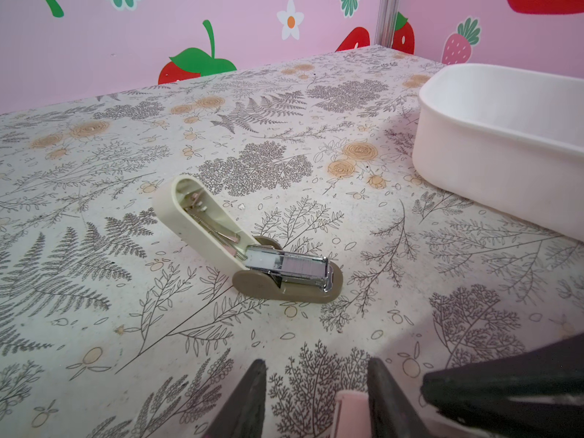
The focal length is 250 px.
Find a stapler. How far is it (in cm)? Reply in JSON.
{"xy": [268, 272], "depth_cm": 14.6}
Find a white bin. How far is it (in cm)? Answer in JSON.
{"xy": [561, 150], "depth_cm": 15.4}
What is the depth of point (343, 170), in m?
0.251
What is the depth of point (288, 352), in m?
0.136
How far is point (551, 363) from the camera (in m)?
0.072
